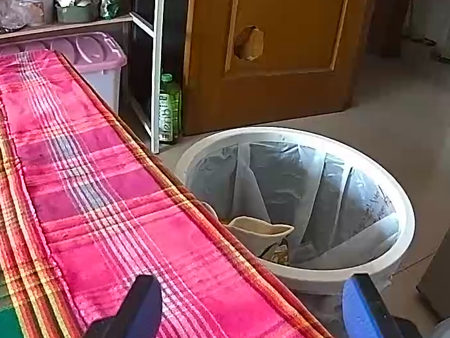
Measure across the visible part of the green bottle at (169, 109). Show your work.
Real size ~ 22.7 cm
Opposite edges: (169, 73), (169, 142)
Size in pixels = 142 - 73 = 69 px
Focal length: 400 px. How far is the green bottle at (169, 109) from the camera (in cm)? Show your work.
Depth = focal length * real size / size in pixels = 400 * 22.7 / 69 = 131.6 cm
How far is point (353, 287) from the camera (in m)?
0.109
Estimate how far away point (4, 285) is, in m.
0.189
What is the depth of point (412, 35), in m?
2.912
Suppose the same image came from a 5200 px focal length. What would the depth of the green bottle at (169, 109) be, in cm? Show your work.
Depth = focal length * real size / size in pixels = 5200 * 22.7 / 69 = 1710.7 cm
